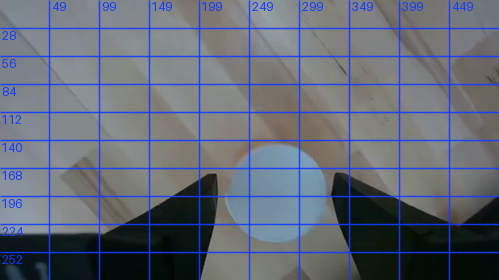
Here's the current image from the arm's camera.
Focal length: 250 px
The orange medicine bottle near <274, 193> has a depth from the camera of eleven centimetres.
